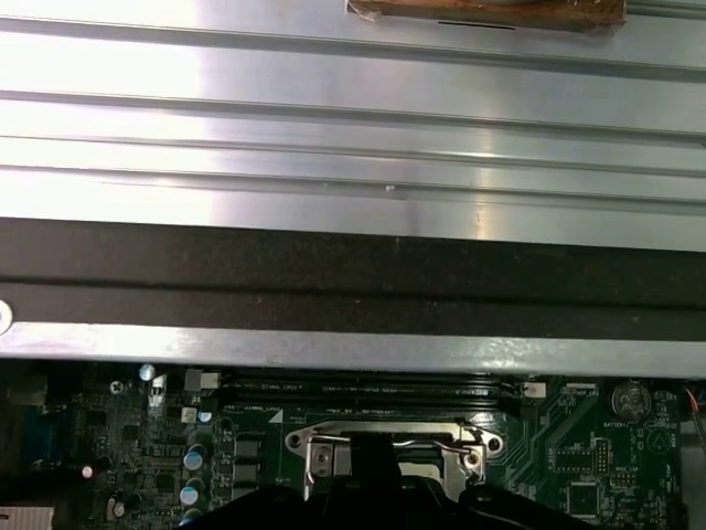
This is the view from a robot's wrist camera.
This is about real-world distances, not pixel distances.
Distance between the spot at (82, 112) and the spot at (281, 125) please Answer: 10.7 centimetres
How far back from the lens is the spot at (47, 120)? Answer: 23.0 centimetres
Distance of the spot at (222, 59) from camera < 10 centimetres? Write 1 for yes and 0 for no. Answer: 0
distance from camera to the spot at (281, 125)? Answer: 24.1 centimetres
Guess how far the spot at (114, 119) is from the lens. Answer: 23.4 centimetres
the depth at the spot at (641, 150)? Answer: 25.9 centimetres
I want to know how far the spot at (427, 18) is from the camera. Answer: 24.6 centimetres
